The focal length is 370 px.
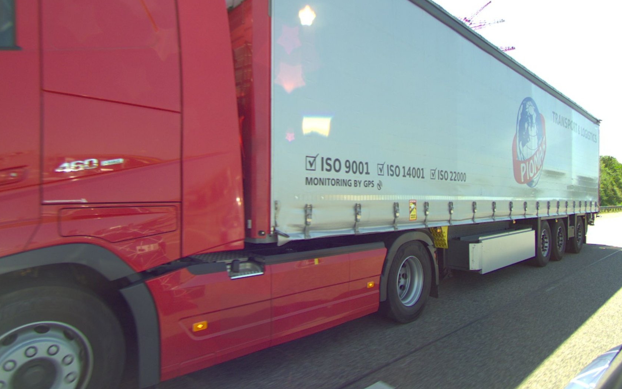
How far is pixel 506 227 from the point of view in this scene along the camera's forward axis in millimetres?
8091

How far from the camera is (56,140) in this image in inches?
78.5

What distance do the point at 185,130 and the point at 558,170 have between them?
923 cm

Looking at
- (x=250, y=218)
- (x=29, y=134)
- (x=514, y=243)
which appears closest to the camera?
(x=29, y=134)

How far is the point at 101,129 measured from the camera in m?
2.14

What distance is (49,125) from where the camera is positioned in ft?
6.51

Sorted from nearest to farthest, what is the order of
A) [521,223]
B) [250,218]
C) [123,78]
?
[123,78]
[250,218]
[521,223]

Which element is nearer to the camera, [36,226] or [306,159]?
[36,226]

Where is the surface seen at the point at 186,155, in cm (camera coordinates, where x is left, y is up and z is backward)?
(87, 26, -252)

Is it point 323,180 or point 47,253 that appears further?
point 323,180

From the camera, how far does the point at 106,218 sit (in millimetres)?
2163

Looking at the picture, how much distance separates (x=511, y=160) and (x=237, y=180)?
580 centimetres

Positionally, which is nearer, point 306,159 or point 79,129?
point 79,129

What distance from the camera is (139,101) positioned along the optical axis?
231cm

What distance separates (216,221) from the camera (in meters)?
2.68

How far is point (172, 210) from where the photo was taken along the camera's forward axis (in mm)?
2445

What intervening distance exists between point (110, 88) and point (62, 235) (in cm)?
89

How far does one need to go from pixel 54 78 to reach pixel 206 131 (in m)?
0.96

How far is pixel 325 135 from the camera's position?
3459 mm

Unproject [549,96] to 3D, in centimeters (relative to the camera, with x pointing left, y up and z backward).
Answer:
(-540, 212, -872)

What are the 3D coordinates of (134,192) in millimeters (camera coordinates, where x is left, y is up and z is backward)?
(1136, 14, -2298)

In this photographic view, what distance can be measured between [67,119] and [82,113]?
85 mm

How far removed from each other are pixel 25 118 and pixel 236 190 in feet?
4.56
